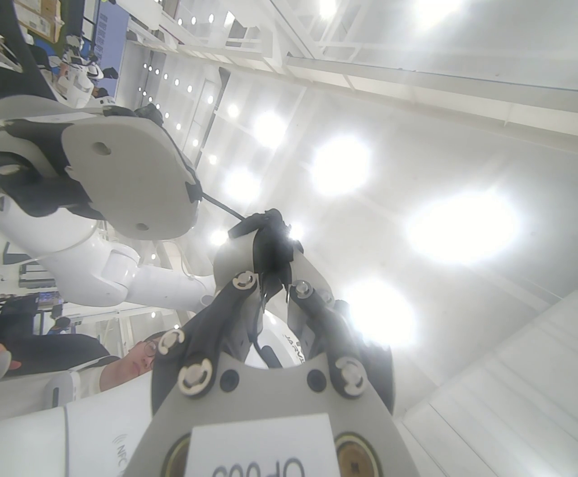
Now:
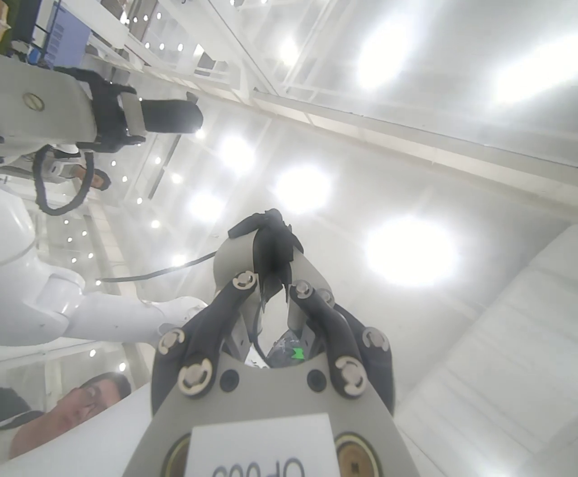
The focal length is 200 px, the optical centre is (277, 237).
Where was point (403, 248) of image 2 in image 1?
[456, 228]
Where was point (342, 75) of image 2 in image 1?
[392, 22]
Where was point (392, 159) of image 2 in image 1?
[450, 122]
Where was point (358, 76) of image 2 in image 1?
[412, 21]
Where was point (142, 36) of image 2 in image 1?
[175, 12]
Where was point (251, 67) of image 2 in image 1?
[284, 30]
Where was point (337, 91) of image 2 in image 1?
[383, 43]
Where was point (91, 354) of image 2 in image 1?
[152, 315]
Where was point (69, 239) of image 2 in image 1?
hidden
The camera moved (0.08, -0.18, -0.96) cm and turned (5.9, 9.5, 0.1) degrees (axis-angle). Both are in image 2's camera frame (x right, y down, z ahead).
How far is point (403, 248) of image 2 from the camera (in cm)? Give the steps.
Same point in image 1: (456, 228)
Lens distortion: small
With the camera's turn undone = (456, 228) rotated by (-5.9, -9.5, -0.1) degrees = (404, 248)
Parallax in x = 404 − 403 = 1 px, too small to triangulate
Estimated depth ≈ 461.2 cm
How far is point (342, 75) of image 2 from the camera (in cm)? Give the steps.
Same point in image 1: (392, 22)
Lens distortion: small
With the camera's turn undone = (392, 22) rotated by (-5.9, -9.5, -0.1) degrees = (343, 75)
Parallax in x = 343 − 342 = 1 px, too small to triangulate
Estimated depth ≈ 485.3 cm
